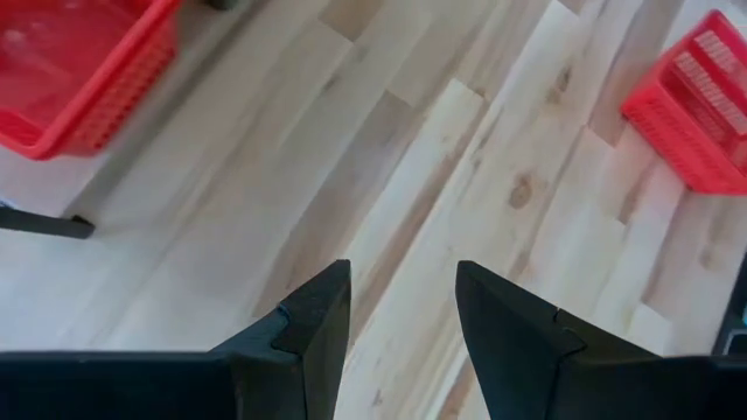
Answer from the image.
How should the TCP move, along its own three axes, to reach the red basket seen at (86, 48)?
A: left 19.9cm, down 7.3cm, forward 16.8cm B: left 19.9cm, up 7.3cm, forward 16.8cm C: right 19.9cm, up 7.3cm, forward 16.8cm D: right 19.9cm, down 7.3cm, forward 16.8cm
Answer: B
